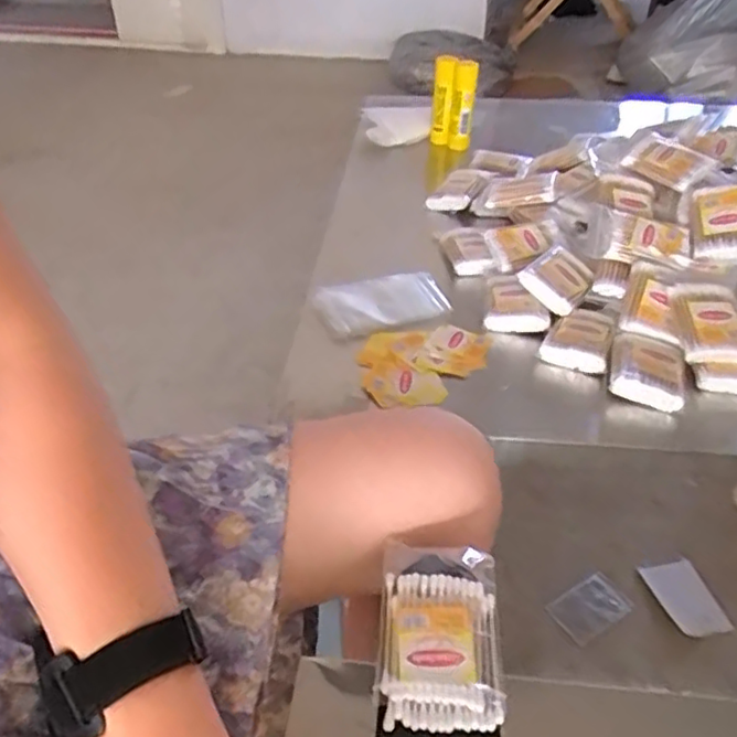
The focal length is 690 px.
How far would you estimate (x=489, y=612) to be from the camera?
0.378 metres

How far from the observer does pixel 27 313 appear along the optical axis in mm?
301

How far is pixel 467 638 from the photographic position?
365mm

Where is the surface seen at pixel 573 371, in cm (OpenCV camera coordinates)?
(17.1, 0.2, 57.7)

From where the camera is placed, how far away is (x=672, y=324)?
22.60 inches

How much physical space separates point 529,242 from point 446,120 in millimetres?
344

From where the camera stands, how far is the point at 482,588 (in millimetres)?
390

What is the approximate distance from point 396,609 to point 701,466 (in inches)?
33.32

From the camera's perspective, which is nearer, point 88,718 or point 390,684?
point 88,718

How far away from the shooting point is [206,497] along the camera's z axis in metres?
0.388

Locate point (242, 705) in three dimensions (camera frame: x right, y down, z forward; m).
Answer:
(-0.061, 0.163, 0.335)

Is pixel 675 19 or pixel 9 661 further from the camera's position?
pixel 675 19

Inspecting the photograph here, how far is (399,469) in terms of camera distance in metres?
0.437

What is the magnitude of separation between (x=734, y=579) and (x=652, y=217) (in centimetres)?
58.5

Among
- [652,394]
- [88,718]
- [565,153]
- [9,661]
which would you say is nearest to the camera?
[88,718]

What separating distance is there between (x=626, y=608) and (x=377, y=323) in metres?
0.581

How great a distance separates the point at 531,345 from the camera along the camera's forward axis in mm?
614

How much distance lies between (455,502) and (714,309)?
30.0 cm

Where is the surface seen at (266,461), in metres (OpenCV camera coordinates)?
(-0.060, 0.055, 0.409)

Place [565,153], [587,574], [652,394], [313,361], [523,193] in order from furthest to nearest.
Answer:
[587,574], [565,153], [523,193], [313,361], [652,394]

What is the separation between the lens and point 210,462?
40.2 cm

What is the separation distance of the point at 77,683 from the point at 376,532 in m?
0.193

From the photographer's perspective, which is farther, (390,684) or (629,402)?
(629,402)
